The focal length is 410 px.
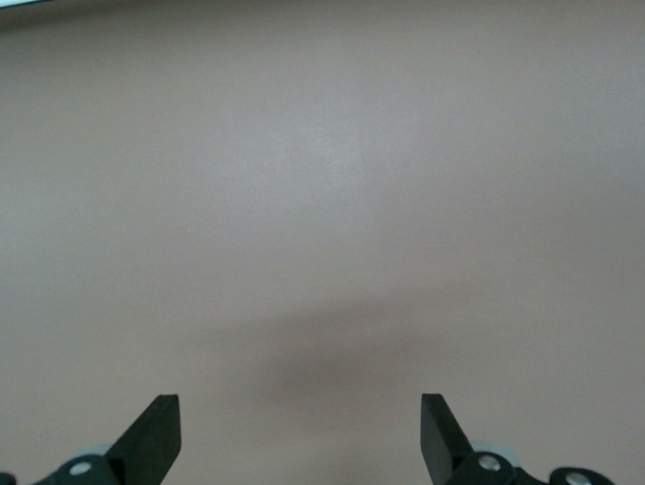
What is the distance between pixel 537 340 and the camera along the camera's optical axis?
611mm

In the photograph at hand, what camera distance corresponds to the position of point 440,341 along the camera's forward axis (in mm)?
614

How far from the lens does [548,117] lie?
0.587 m

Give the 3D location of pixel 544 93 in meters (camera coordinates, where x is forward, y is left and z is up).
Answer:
(0.584, -0.320, 0.215)

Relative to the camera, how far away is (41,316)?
625 mm

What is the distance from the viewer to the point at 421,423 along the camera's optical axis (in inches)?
5.86

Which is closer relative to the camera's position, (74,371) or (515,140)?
(515,140)

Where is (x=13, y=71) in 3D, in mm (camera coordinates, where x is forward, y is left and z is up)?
(599, 451, 249)

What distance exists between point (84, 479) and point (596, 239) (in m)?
0.685

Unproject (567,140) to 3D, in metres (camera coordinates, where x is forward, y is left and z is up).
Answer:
(0.588, -0.357, 0.149)

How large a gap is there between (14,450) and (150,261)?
14.73 inches

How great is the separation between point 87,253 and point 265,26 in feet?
1.395

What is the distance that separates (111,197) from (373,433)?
1.754ft

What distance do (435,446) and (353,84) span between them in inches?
21.53

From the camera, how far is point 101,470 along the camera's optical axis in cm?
10.4

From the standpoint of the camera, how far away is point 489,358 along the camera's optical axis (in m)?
0.614

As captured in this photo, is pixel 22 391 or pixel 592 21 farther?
pixel 22 391

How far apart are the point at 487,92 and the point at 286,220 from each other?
34.4 cm

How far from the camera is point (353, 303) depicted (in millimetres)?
613

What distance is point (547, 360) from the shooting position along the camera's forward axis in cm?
61.2
